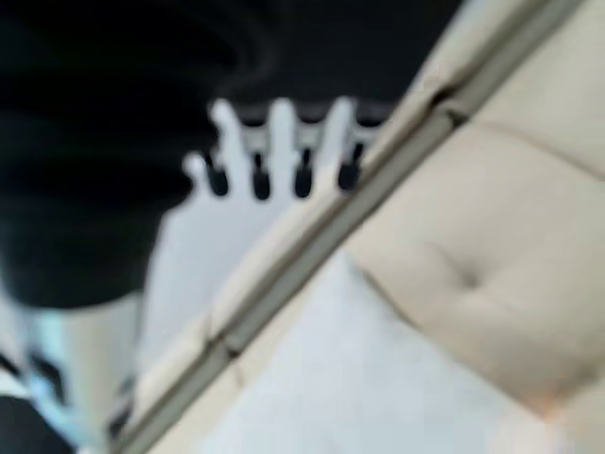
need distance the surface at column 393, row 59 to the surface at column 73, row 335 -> 138 millimetres
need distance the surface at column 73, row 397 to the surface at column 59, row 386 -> 9 millimetres
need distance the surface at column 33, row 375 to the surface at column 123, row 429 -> 65 millimetres
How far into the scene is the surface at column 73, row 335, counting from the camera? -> 110 millimetres
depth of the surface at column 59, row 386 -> 125 millimetres
